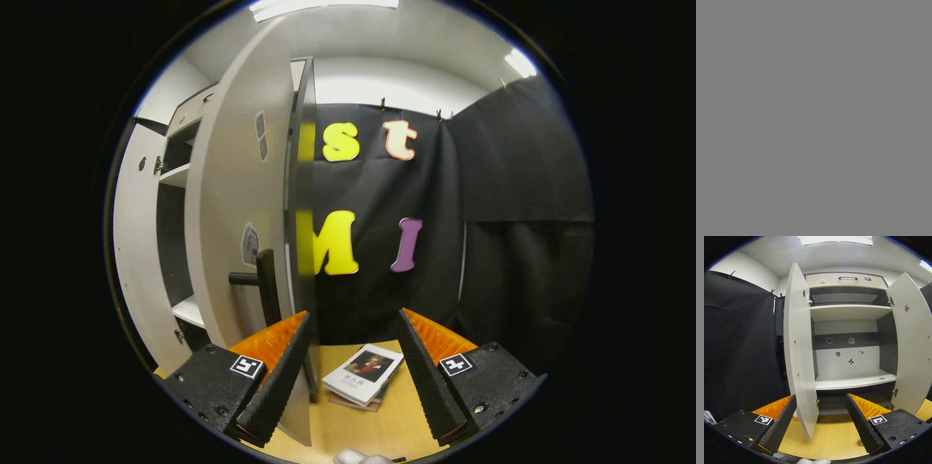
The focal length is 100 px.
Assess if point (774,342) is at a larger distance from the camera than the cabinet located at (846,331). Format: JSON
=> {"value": true}
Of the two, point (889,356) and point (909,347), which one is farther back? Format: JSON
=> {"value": "point (889,356)"}
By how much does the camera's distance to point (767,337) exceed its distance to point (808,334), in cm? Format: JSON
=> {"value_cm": 57.9}
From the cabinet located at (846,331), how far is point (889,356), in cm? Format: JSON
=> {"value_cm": 35.7}
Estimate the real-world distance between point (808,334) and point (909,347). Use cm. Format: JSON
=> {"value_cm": 45.8}
